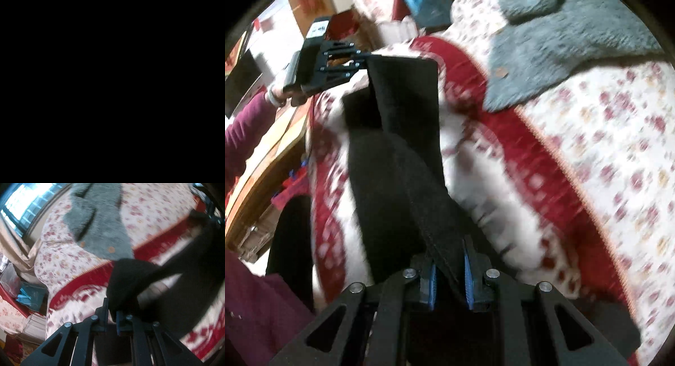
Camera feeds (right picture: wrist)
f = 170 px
Seen from the camera, the bed cover @ <507, 135> lies at a depth of 0.338 m.
The distance from the camera to the point at <341, 107> is 0.355 m.
As the crow flies, the bed cover @ <507, 135> to the point at <449, 95> is 0.184 m.
